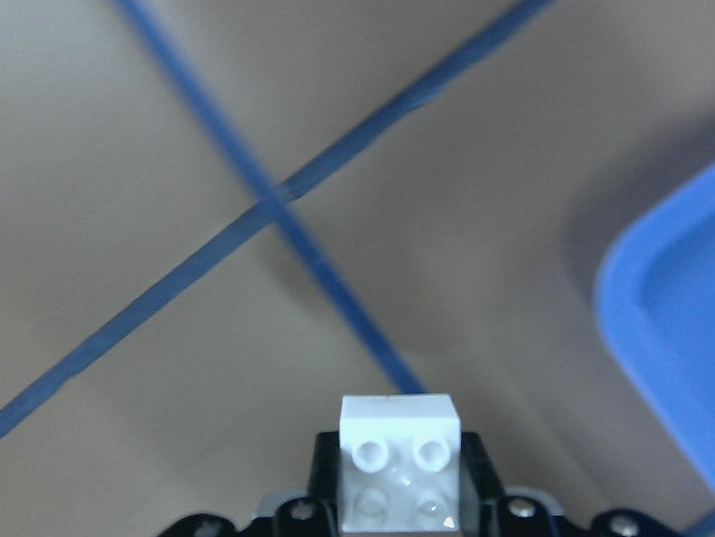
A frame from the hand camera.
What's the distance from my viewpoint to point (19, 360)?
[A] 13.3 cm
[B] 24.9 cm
B

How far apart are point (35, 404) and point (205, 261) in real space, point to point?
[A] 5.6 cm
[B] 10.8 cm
B

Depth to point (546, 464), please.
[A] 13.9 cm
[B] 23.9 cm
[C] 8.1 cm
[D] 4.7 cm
B

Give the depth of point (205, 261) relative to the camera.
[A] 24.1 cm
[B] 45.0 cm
A

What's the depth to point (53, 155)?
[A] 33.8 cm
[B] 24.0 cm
B

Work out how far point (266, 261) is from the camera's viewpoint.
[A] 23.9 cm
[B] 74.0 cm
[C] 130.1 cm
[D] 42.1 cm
A

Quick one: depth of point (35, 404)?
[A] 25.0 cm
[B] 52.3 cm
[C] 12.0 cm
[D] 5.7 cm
A

